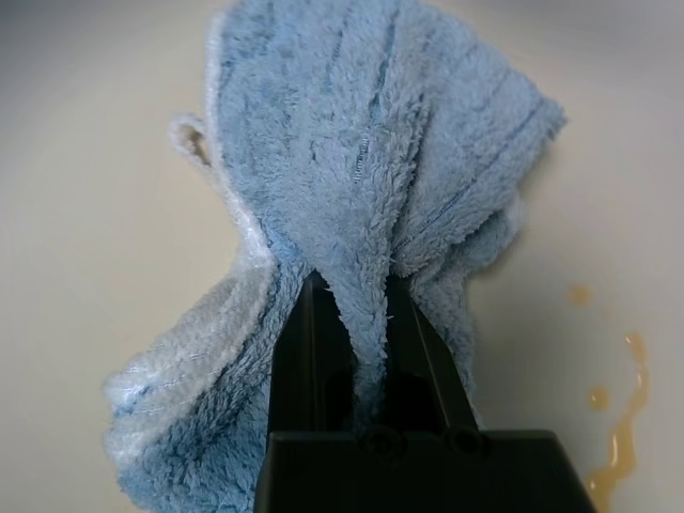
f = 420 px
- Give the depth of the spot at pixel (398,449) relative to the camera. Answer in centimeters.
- 6.4 cm
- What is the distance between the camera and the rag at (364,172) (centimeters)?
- 12.3 cm
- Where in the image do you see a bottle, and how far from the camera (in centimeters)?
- I don't see the bottle anywhere in the frame.
